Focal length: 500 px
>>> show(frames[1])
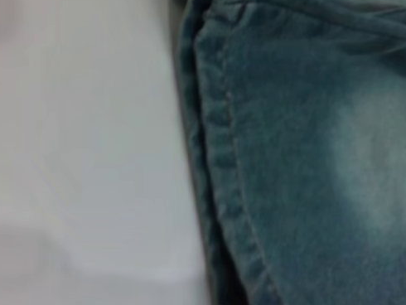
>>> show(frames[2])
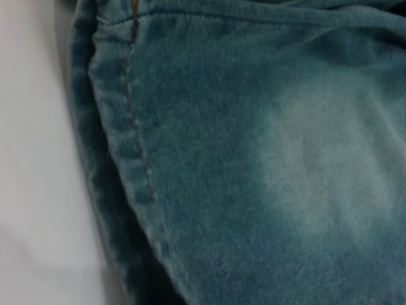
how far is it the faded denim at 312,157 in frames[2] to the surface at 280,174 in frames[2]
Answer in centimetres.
3.0 cm

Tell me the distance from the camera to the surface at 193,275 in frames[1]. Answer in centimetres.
18.5 cm

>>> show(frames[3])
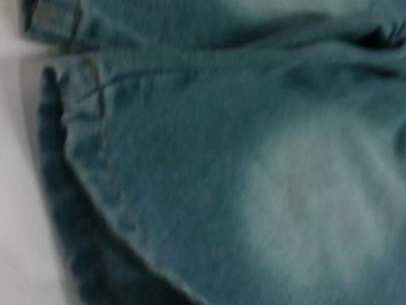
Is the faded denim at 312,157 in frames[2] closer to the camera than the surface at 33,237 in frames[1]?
no

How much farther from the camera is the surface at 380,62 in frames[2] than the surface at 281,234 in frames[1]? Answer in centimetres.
9.5 cm

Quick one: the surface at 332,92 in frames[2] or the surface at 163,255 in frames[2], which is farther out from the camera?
the surface at 332,92 in frames[2]

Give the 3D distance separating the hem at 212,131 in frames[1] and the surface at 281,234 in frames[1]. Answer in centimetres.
5.3 cm

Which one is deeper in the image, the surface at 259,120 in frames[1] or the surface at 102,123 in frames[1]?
the surface at 259,120 in frames[1]

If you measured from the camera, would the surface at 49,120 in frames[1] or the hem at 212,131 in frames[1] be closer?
the surface at 49,120 in frames[1]

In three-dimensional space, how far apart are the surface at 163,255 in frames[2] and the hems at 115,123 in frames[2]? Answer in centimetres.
5.1 cm

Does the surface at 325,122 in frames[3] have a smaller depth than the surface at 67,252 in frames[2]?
no

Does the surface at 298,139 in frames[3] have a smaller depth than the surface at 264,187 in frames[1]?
no

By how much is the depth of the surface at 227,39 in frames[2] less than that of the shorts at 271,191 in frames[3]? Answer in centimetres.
3.4 cm

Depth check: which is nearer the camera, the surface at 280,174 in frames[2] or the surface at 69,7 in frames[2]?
the surface at 69,7 in frames[2]

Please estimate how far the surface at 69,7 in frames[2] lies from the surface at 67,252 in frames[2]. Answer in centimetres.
8.5 cm

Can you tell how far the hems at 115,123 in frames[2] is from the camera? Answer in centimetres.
17.8 cm

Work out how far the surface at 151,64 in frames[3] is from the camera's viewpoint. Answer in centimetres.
20.3 cm

